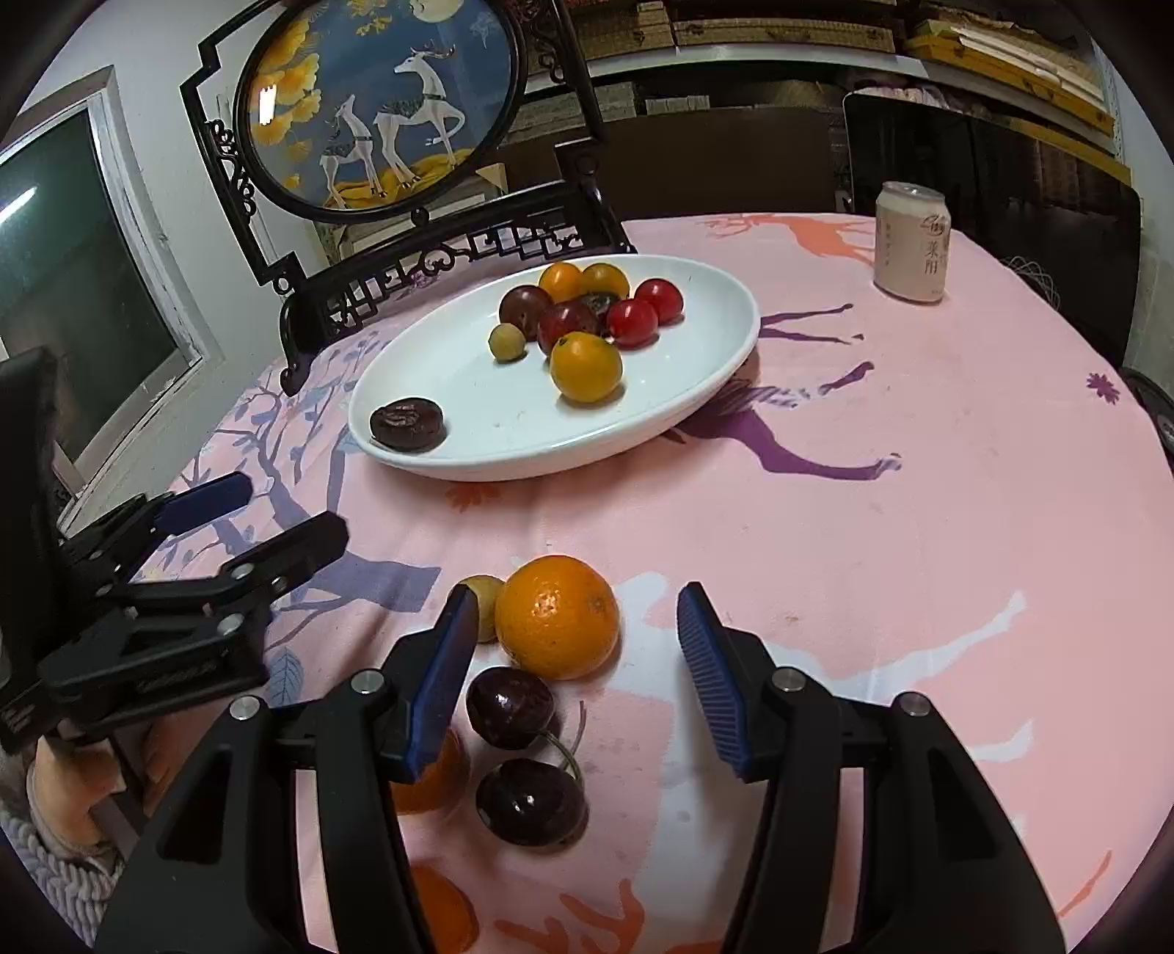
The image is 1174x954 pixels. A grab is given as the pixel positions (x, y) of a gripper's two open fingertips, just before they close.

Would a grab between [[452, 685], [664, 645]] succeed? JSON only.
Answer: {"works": true}

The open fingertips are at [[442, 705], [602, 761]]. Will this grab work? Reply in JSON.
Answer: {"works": false, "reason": "blocked"}

